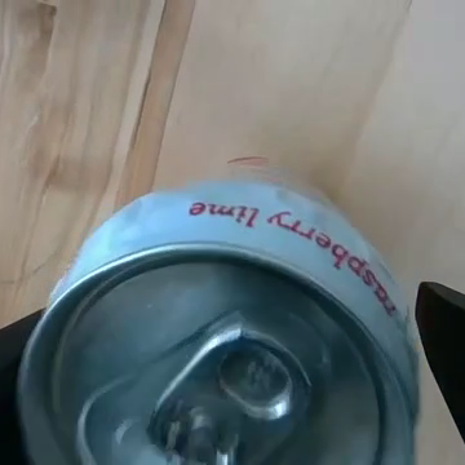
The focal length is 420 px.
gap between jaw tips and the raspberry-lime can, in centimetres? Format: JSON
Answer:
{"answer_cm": 4.2}
